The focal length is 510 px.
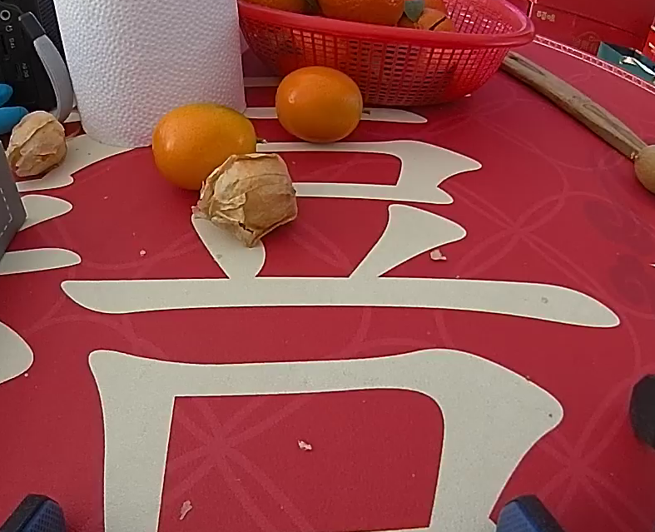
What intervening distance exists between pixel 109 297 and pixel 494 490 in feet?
0.403

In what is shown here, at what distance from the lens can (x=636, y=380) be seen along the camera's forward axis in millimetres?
140

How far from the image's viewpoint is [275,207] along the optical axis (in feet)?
0.524

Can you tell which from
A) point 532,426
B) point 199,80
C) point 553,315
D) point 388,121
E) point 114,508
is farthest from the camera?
point 388,121

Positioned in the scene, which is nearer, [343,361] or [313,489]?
[313,489]

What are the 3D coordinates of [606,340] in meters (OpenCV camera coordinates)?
(0.093, 0.021, 0.151)

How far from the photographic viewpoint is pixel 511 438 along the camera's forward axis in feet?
0.404

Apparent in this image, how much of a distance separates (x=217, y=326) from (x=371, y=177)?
92 millimetres

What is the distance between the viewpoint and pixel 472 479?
0.114 metres

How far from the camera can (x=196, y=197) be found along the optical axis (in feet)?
0.604

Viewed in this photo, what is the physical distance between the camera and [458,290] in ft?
0.523

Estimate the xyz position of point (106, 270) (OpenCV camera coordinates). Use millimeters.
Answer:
(-71, 0, 155)

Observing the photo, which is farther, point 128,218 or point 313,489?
point 128,218

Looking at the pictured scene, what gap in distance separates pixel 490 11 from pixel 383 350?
9.48 inches

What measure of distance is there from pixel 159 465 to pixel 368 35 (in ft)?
0.561

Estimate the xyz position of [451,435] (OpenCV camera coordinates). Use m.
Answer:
(0.032, 0.042, 0.123)

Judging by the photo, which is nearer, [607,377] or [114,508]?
[114,508]

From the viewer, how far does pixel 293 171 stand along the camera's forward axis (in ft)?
0.653

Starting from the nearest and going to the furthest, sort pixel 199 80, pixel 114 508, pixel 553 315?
pixel 114 508 < pixel 553 315 < pixel 199 80

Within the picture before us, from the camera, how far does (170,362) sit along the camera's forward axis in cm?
13.2

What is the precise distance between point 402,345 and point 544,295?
58 millimetres

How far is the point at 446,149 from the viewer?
0.729 ft

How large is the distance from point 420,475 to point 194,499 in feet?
0.178
